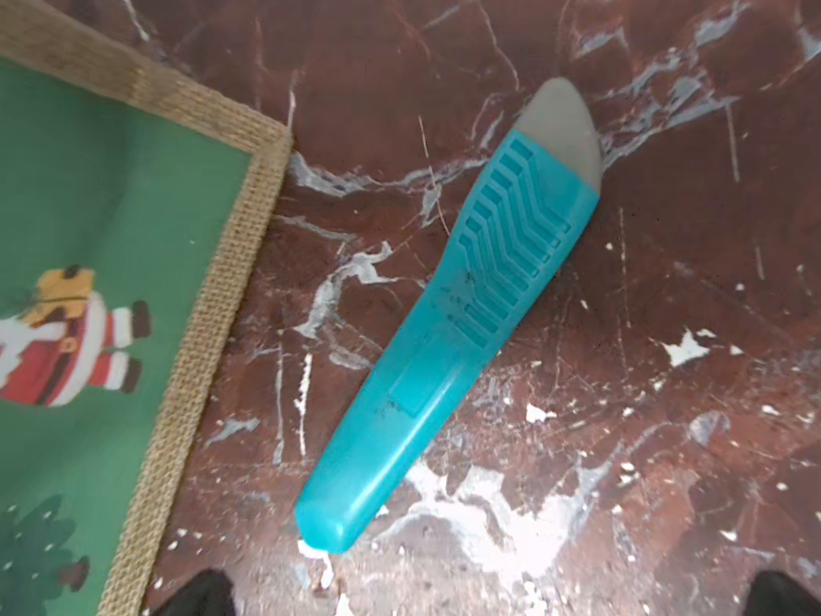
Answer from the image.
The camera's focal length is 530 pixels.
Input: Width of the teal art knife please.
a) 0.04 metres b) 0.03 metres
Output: b
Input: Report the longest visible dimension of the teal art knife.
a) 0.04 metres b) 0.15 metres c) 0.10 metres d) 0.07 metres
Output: b
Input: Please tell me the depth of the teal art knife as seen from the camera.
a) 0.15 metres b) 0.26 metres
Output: a
